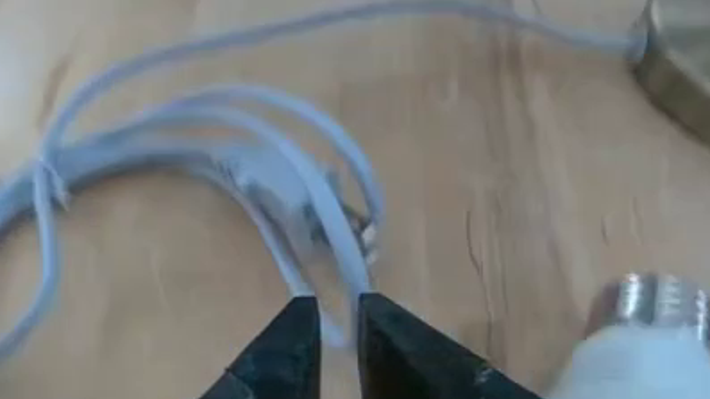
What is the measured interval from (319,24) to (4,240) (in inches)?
5.92

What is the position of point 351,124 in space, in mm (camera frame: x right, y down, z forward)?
(-2, -27, 216)

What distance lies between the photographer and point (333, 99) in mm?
224

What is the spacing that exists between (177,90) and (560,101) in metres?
0.145

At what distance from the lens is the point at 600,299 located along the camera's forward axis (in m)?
0.163

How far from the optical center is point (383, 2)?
0.837 feet

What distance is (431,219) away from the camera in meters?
0.185

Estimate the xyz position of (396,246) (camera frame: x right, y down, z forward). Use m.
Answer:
(0.012, 0.014, 0.180)

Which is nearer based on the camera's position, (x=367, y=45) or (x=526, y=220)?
(x=526, y=220)

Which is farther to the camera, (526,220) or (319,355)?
(526,220)

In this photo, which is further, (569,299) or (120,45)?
(120,45)

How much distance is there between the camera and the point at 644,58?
219mm

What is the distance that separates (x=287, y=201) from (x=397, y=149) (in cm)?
4.6

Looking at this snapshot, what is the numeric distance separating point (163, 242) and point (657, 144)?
166 mm

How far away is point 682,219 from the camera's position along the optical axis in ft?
0.610

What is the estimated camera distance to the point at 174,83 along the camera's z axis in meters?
0.233

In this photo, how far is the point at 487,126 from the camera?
209mm
